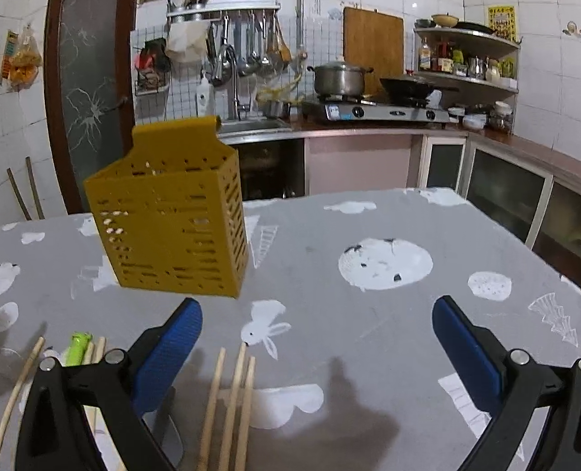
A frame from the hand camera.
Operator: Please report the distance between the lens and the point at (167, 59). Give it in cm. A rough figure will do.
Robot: 108 centimetres
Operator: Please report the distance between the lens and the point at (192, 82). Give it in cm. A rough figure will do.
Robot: 125 centimetres
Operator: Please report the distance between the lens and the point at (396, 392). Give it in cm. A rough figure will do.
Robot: 17 centimetres
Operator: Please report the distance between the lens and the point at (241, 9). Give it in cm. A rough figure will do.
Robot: 106 centimetres
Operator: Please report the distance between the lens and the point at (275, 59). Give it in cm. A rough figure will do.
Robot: 124 centimetres
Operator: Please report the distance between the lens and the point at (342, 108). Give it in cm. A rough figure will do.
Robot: 105 centimetres
